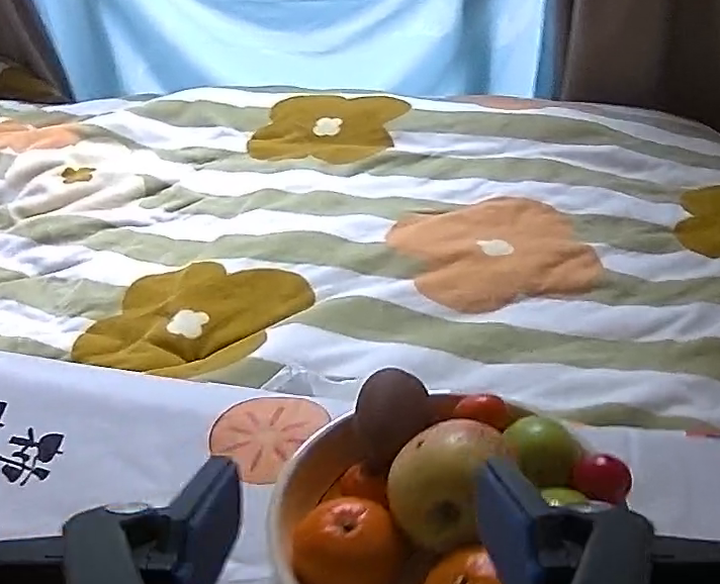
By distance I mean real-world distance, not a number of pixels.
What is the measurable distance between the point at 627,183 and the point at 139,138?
86.9 centimetres

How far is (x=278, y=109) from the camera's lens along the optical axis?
1.41m

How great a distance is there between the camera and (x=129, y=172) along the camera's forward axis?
48.91 inches

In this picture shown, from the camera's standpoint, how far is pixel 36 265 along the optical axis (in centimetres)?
105.7

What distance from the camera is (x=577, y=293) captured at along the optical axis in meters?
0.93

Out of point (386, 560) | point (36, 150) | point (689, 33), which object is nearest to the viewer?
point (386, 560)

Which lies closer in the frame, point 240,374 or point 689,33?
point 240,374

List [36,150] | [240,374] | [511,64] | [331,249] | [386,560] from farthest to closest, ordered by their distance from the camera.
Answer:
[511,64] → [36,150] → [331,249] → [240,374] → [386,560]

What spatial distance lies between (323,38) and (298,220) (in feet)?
2.49

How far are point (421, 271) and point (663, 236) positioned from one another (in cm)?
36.7

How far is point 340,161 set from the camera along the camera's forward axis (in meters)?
1.25

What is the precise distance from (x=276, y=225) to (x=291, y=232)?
0.03 metres

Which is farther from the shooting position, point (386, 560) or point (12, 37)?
point (12, 37)

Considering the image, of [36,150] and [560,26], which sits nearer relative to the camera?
[36,150]

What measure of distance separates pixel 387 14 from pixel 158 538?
5.501 ft

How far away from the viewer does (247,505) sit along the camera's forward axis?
45.3cm

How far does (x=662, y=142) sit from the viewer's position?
126.7 cm

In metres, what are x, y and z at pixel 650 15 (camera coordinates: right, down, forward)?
(0.588, -0.559, 1.374)

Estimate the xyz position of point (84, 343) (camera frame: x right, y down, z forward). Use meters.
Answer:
(-0.348, 0.064, 0.911)

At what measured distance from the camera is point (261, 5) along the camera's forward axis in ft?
5.43

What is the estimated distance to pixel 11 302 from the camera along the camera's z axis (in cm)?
99.0

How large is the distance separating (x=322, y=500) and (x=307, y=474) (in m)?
0.02

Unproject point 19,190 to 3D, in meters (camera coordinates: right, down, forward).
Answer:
(-0.589, -0.177, 1.208)
